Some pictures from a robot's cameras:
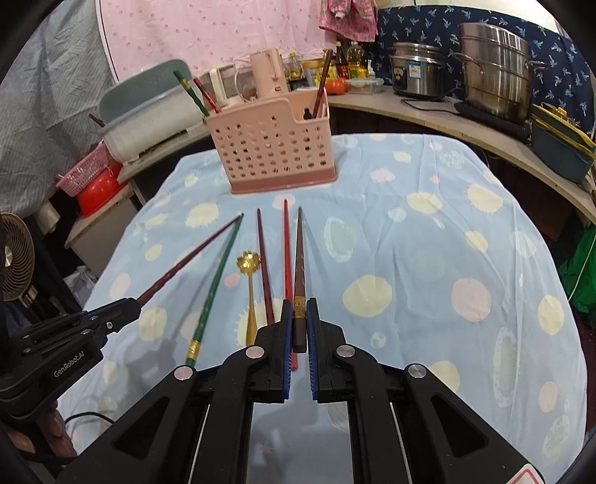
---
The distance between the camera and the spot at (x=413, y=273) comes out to 21.0 centimetres.
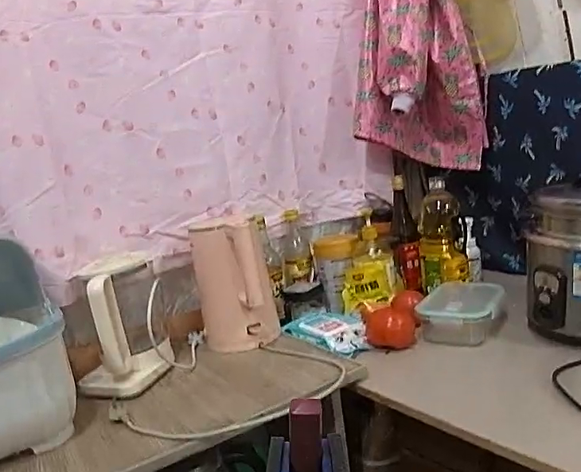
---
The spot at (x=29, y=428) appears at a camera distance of 59.8 centimetres.
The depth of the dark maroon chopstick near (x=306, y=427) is 10.0 centimetres.
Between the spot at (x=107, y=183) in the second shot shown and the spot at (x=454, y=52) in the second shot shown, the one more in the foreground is the spot at (x=107, y=183) in the second shot shown.
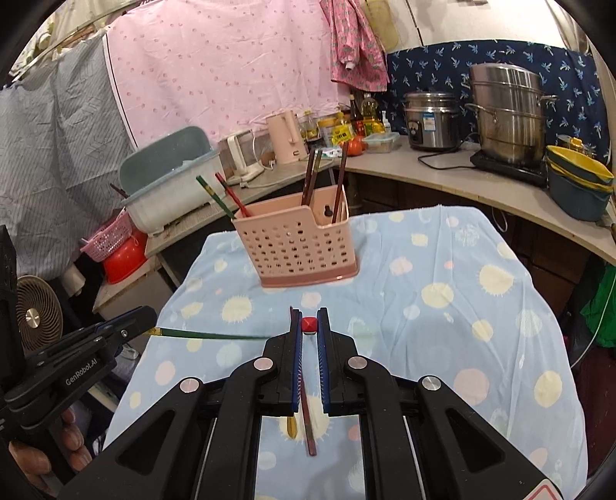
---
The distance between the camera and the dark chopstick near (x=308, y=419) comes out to 22.8 centimetres.
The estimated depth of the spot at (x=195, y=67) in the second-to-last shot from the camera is 99.6 centimetres.
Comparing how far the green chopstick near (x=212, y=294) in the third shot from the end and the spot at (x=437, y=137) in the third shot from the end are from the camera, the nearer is the green chopstick near (x=212, y=294) in the third shot from the end.
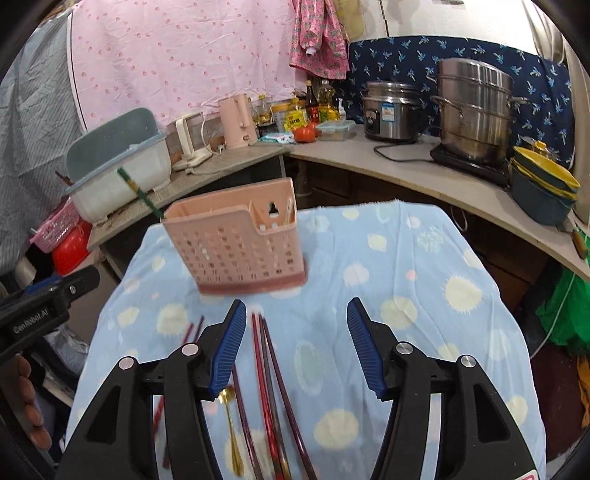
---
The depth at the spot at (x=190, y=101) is 78.8 centimetres.
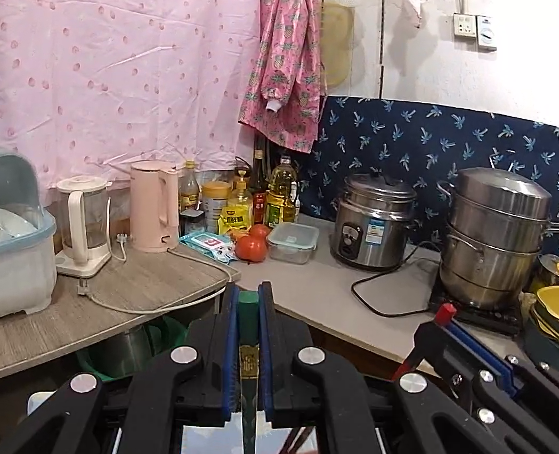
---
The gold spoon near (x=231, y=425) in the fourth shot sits 19.2 centimetres from the camera.
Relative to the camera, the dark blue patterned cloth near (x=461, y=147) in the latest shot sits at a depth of 95.9 centimetres.
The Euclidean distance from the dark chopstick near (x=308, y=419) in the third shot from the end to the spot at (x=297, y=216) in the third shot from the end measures 27.5 centimetres.
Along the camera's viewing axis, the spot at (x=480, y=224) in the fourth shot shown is 49.3 centimetres out.
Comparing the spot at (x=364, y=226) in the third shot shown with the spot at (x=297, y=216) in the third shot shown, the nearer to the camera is the spot at (x=297, y=216) in the third shot shown.
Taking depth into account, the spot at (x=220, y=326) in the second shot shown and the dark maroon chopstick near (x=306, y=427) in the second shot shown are 84.0 centimetres apart.
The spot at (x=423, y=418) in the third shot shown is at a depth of 4.9 centimetres.
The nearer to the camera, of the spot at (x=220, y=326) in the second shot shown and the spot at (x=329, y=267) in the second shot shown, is the spot at (x=220, y=326) in the second shot shown.
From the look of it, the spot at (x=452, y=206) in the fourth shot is 47.7 centimetres from the camera.
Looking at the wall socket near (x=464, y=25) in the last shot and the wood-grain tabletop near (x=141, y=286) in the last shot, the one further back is the wall socket.
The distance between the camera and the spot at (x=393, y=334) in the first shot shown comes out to 17.4 centimetres.
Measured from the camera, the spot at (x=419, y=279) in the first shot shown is 20.4 centimetres away.
